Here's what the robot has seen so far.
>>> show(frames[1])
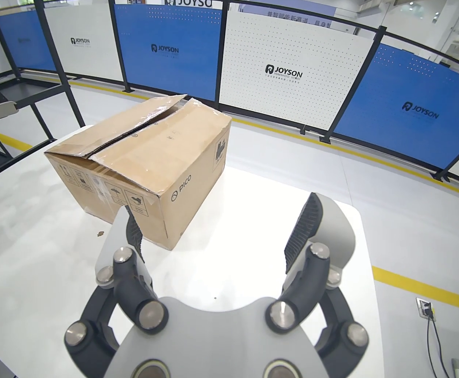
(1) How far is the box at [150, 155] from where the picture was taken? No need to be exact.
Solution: about 28 centimeters
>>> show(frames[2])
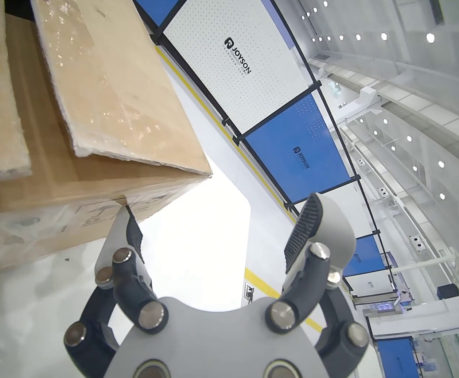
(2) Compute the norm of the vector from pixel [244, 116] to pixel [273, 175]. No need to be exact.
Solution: about 109 centimeters
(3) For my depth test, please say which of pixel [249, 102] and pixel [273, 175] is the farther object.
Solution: pixel [273, 175]
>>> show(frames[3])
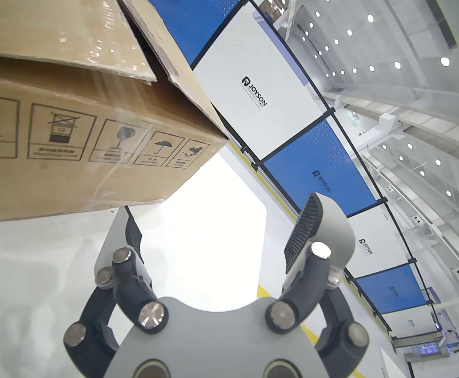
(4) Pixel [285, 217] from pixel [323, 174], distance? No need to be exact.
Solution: about 83 centimeters
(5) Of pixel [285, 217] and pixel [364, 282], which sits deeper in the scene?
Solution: pixel [364, 282]
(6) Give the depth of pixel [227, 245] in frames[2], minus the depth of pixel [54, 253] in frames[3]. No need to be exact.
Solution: 23 centimeters
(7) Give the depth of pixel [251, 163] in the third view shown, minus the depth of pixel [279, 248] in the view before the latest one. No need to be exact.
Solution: 42 centimeters
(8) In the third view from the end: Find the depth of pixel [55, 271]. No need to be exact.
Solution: about 30 centimeters
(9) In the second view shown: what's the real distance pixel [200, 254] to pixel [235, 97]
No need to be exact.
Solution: about 229 centimeters
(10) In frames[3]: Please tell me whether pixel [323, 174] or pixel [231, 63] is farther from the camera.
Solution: pixel [323, 174]
